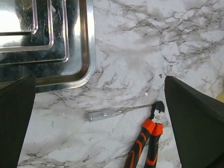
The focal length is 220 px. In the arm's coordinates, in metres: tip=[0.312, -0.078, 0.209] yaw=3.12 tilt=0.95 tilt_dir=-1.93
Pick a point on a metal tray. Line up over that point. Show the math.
Metal tray: pixel (85, 28)
Where the gripper would land: (50, 65)
Offset right in the picture ≈ 0.053 m
Offset up in the picture ≈ 0.057 m
Picture right, in the arm's axes = (cos(yaw), sin(yaw)) = (cos(3.12), sin(3.12)) = (-1.000, 0.022)
Picture up, in the arm's axes = (-sin(yaw), cos(yaw)) = (-0.022, -1.000)
Move = offset right × picture right + offset up × picture up = 0.053 × (-1.000, 0.022) + 0.057 × (-0.022, -1.000) = (-0.054, -0.056) m
New position = tip + move = (0.312, -0.078) + (-0.054, -0.056) = (0.258, -0.134) m
Distance to move = √((-0.054)² + (-0.056)²) = 0.078 m
Lined up before the move (within 0.02 m)? 0.078 ≥ 0.02, so no
